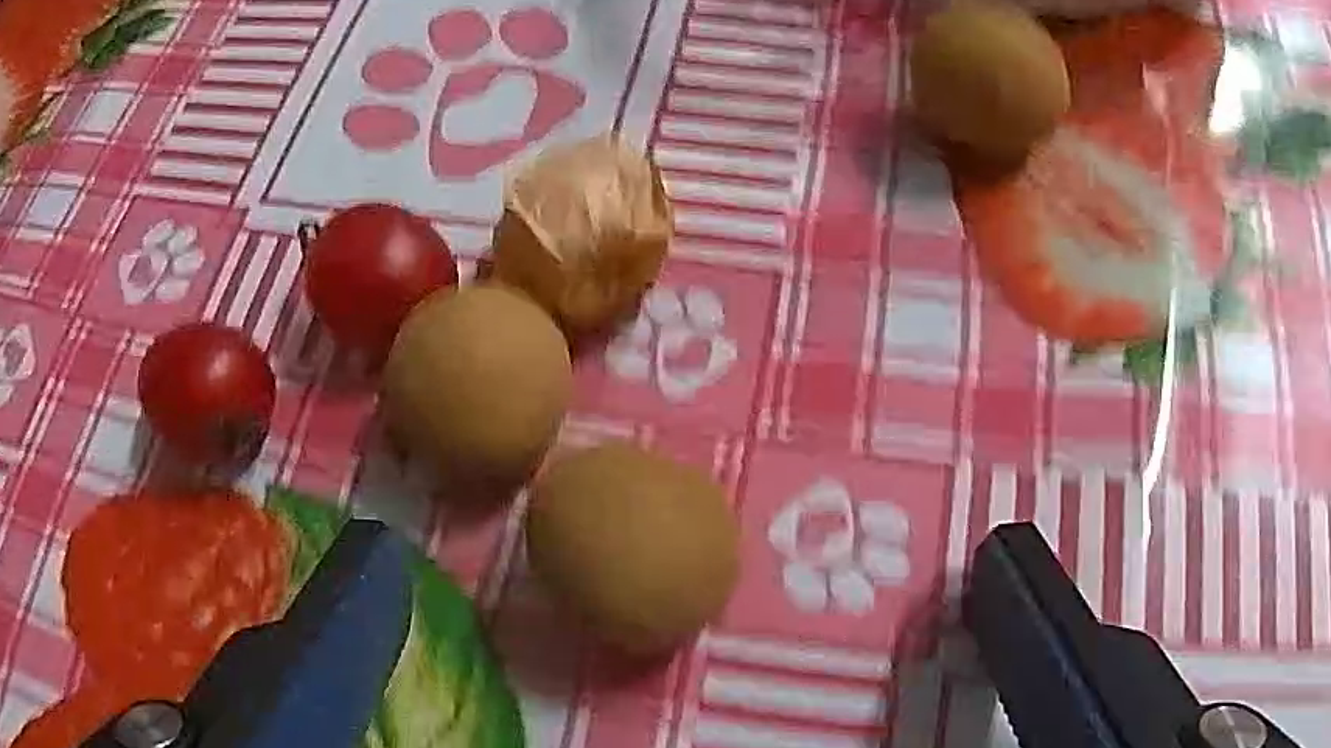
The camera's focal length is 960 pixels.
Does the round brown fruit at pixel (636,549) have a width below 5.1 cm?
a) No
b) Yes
b
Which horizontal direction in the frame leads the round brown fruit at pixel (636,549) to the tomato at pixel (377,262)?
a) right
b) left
b
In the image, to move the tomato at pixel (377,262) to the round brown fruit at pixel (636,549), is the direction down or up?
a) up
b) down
b
